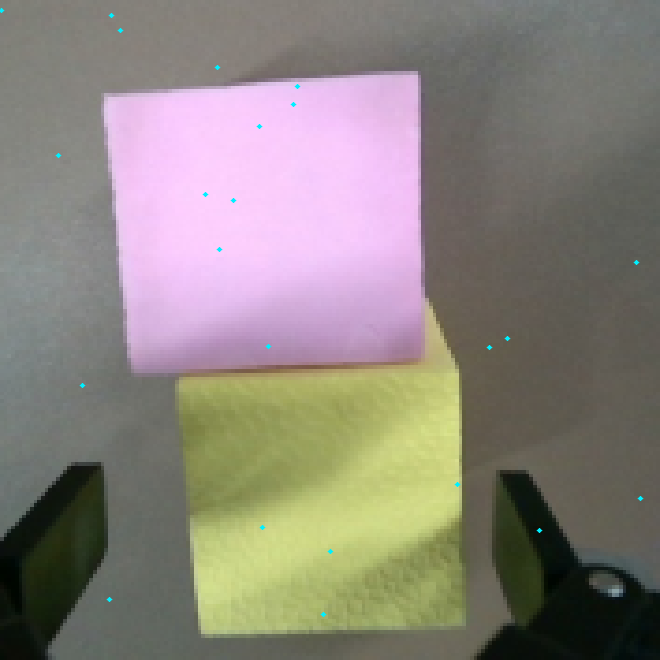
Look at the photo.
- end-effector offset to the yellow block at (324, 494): 0.6 cm to the right, 1.3 cm up, 2.2 cm back
